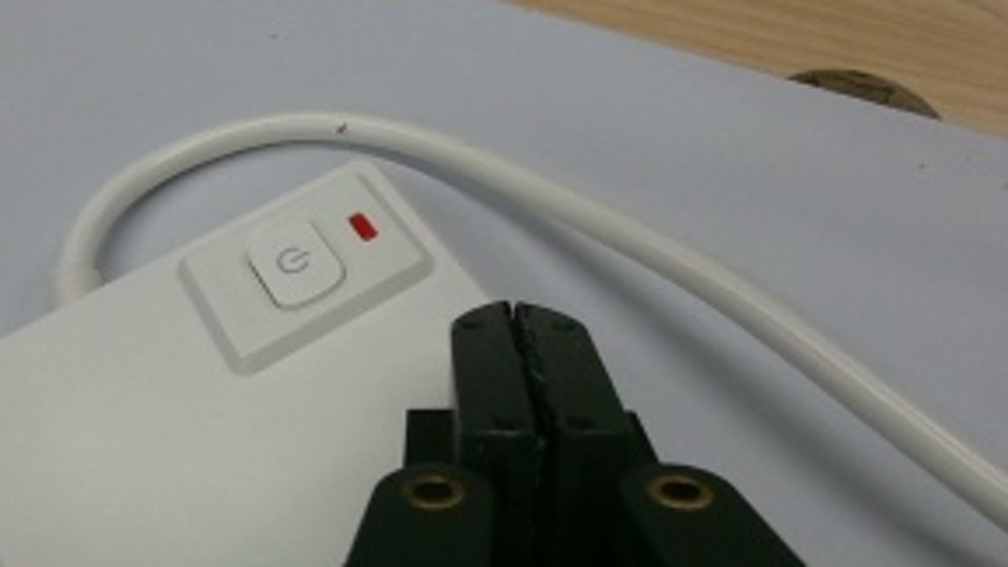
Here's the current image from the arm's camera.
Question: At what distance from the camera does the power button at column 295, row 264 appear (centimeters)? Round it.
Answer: 13 centimetres

